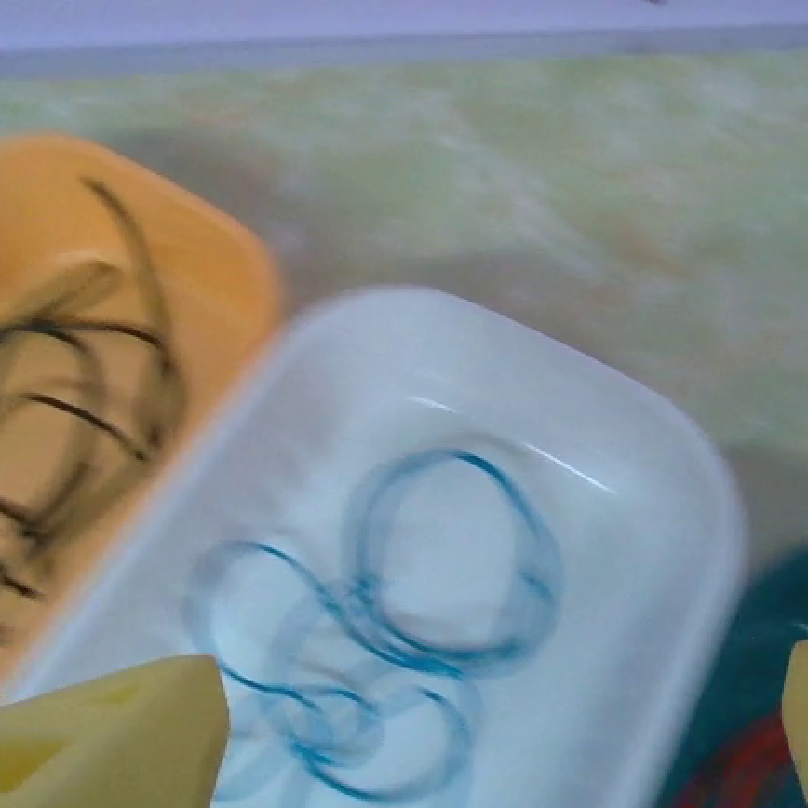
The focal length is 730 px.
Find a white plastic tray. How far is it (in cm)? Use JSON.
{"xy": [626, 514], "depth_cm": 26.8}
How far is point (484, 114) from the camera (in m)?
0.373
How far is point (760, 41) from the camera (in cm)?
40.5
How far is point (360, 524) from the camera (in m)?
0.281
